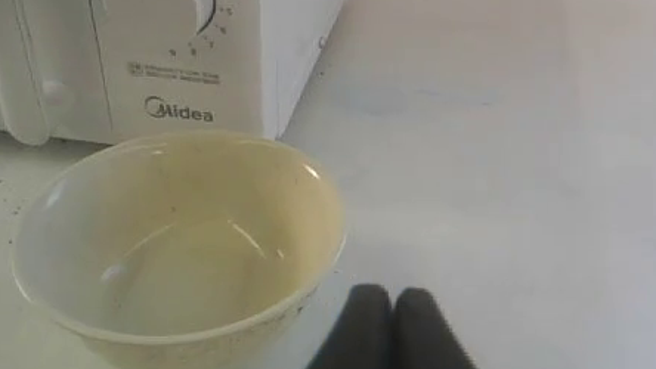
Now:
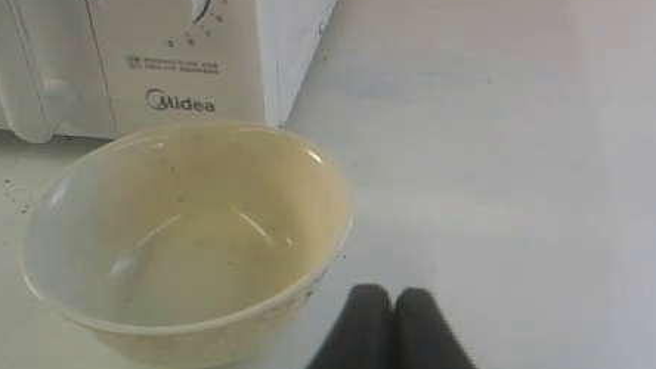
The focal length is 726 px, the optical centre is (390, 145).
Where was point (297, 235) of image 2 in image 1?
[290, 249]
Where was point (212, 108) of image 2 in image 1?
[210, 118]
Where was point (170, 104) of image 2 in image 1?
[169, 112]
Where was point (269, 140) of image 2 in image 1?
[267, 153]
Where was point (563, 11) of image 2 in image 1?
[561, 37]
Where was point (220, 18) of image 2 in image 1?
[224, 29]
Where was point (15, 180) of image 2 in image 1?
[8, 181]
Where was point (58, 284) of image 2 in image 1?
[49, 288]
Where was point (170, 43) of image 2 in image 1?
[172, 52]
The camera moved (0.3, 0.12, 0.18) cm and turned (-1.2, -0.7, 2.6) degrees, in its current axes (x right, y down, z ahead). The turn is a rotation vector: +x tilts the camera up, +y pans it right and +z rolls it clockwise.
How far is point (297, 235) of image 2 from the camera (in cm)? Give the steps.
In image 1: (290, 249)
Lens distortion: small
Without the rotation = (290, 249) rotated by (1.2, 0.7, -2.6) degrees = (304, 238)
Disparity in x = 304 - 297 = 7 px, too small to triangulate
Depth: about 34.1 cm
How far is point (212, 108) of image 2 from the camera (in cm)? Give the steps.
In image 1: (210, 118)
Lens distortion: small
Without the rotation = (210, 118) rotated by (1.2, 0.7, -2.6) degrees = (218, 111)
Disparity in x = 218 - 212 = 6 px, too small to triangulate
Depth: about 37.2 cm
